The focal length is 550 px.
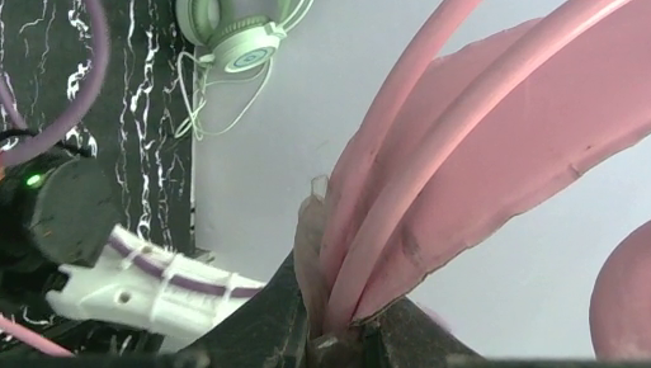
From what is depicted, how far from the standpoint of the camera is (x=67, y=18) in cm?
59.2

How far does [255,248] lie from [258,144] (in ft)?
0.564

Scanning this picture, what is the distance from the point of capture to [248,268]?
921mm

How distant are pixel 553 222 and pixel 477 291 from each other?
14.8 centimetres

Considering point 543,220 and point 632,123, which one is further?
point 543,220

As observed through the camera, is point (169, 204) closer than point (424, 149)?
No

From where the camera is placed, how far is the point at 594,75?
88 mm

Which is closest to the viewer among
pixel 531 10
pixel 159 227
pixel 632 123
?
pixel 632 123

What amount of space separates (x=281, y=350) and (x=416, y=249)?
1.11 inches

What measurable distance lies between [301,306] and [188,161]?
78.6cm

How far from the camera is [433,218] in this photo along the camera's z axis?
88 millimetres

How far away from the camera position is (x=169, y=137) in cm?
79.4

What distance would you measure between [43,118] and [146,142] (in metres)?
0.179

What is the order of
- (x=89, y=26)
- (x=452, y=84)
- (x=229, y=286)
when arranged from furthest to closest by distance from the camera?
1. (x=89, y=26)
2. (x=229, y=286)
3. (x=452, y=84)

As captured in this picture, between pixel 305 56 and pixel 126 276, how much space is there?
0.536 meters

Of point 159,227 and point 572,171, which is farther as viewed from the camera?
point 159,227

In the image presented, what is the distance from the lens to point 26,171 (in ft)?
0.953

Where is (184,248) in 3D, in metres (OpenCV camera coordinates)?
(-0.220, 0.100, 0.870)

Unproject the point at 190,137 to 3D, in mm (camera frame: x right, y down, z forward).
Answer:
(-205, -71, 849)

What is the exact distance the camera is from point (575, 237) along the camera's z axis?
747mm

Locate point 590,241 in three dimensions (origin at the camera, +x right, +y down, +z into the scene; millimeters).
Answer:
(367, 80, 742)

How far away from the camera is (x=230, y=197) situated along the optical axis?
35.84 inches

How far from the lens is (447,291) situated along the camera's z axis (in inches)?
31.98
